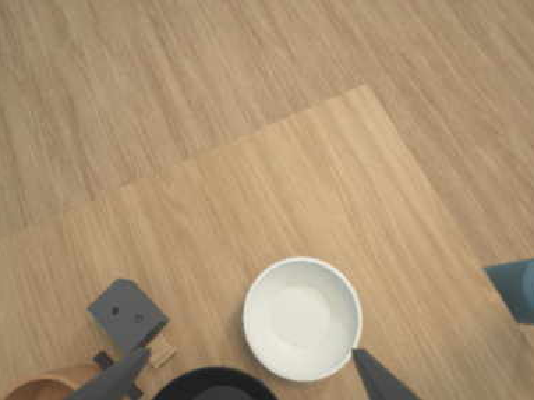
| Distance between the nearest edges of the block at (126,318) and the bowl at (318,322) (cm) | 9.9cm |
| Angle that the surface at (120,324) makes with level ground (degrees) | 0 degrees |
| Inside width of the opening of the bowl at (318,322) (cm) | 13.4cm |
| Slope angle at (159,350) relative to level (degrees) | 1 degree |
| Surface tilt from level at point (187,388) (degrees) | 64 degrees |
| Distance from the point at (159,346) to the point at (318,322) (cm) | 20.0cm |
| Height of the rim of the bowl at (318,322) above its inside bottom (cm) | 3.3cm |
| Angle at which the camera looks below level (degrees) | 74 degrees |
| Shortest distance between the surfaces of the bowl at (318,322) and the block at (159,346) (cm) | 9.0cm |
